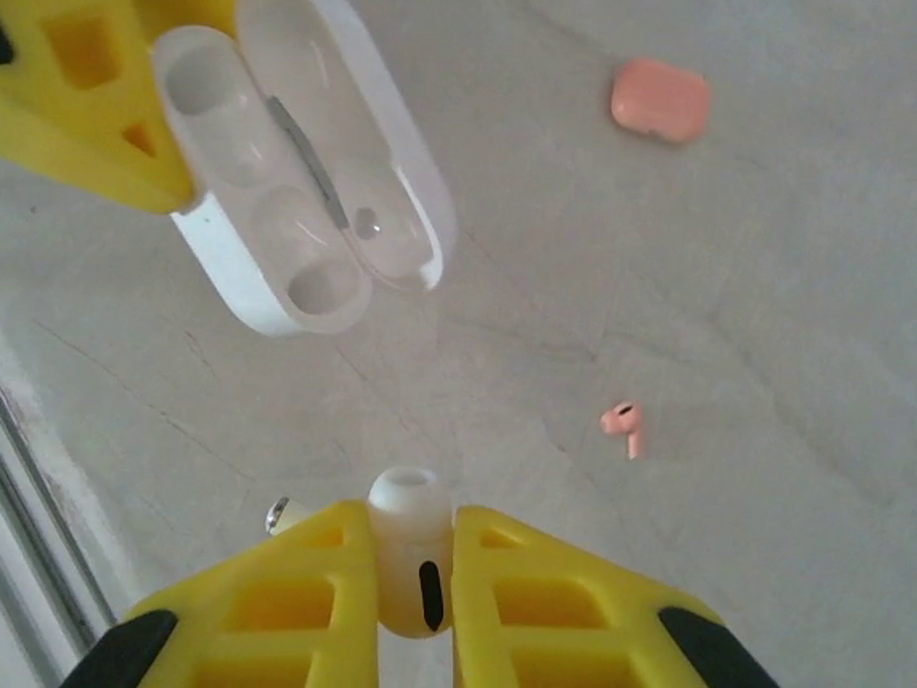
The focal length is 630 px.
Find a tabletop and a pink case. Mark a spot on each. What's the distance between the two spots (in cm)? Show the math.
Tabletop: at (797, 320), depth ≈ 38.4 cm
Pink case: at (660, 97), depth ≈ 37.6 cm
Difference in the image plane ≈ 16.0 cm
Depth difference = 38.4 - 37.6 = 0.8 cm
Total distance = sqrt(difference in the image plane^2 + depth difference^2) = sqrt(16.0^2 + 0.8^2) = 16.0 cm
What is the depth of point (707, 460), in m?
0.358
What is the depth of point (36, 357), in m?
0.313
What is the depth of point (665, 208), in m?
0.384
